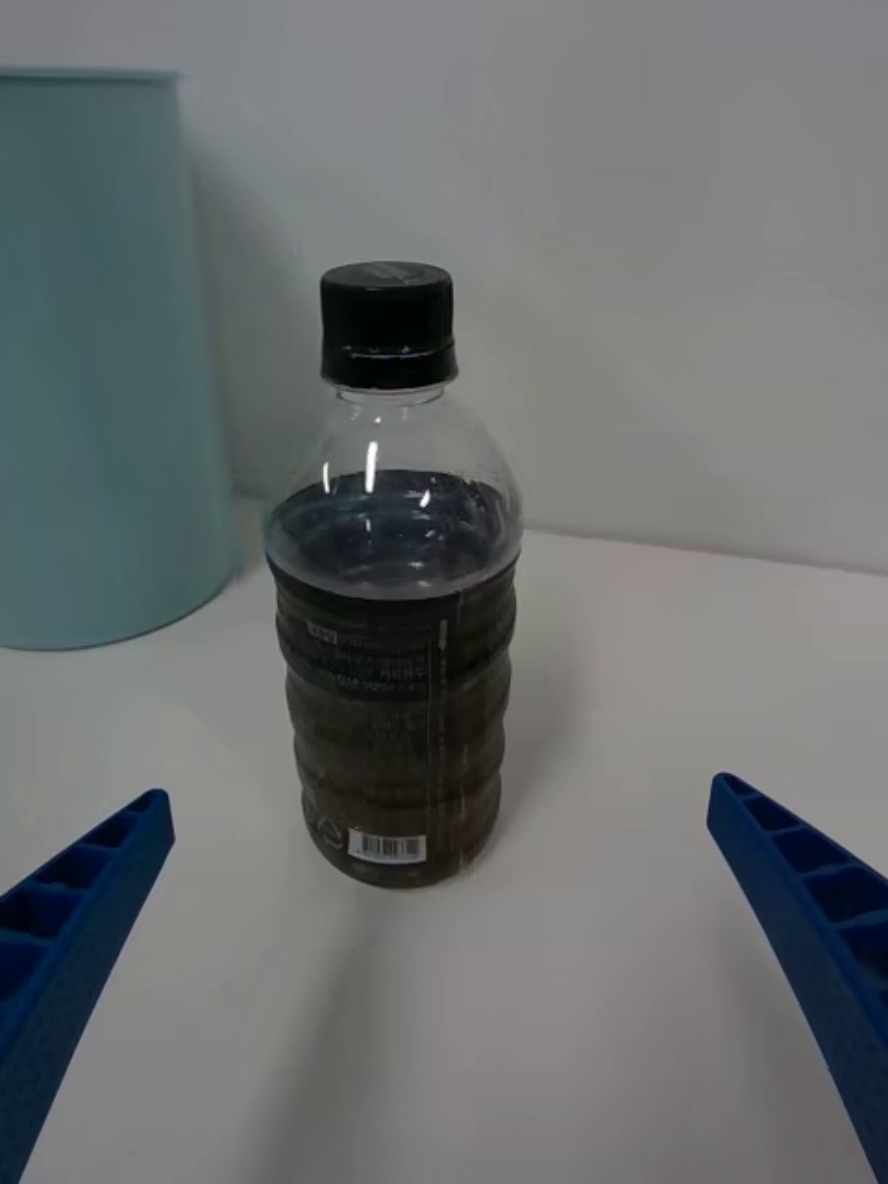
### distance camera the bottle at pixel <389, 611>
about 0.168 m

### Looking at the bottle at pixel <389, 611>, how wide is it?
about 0.060 m

